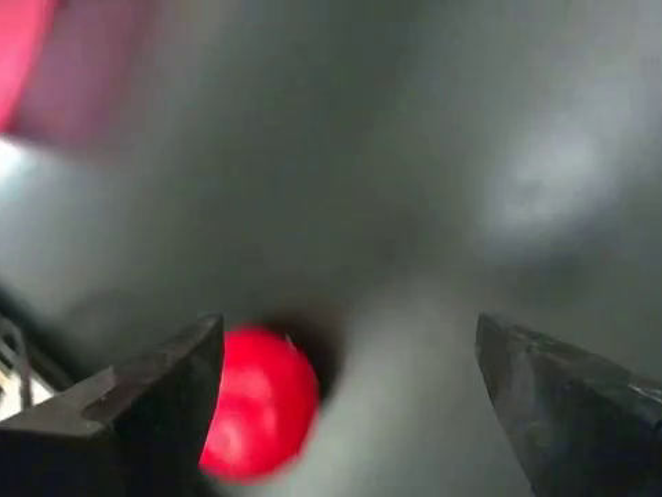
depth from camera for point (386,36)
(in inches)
Point (386,36) sits about 8.4 inches away.
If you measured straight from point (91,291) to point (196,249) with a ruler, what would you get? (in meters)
Around 0.082 meters, point to point.
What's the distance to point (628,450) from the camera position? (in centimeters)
I'd say 6.3 centimeters.
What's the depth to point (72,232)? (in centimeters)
Somewhere near 27.2 centimeters.
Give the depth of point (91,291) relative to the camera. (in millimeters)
It's roughly 273 millimeters from the lens.
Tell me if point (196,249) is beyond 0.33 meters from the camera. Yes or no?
No.
